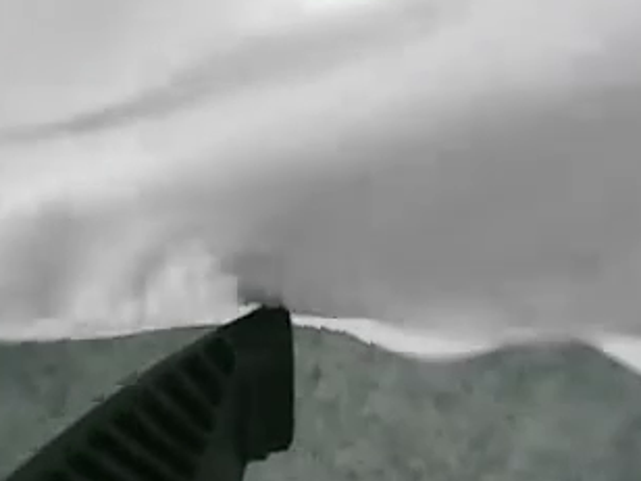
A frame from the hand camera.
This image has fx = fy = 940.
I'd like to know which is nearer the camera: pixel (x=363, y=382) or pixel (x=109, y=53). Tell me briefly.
That's pixel (x=109, y=53).
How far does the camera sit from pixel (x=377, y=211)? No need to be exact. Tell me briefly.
Estimated at 6 inches.
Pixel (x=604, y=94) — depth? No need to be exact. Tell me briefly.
Somewhere near 5 inches.
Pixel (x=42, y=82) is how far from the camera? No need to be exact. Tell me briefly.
Maybe 5 inches.
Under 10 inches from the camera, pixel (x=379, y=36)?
Yes
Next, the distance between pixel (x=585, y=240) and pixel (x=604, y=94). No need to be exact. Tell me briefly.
1 inch or so.
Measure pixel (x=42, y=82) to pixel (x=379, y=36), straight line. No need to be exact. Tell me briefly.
Around 2 inches.
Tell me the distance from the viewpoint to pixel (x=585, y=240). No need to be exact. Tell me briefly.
It's about 6 inches away.
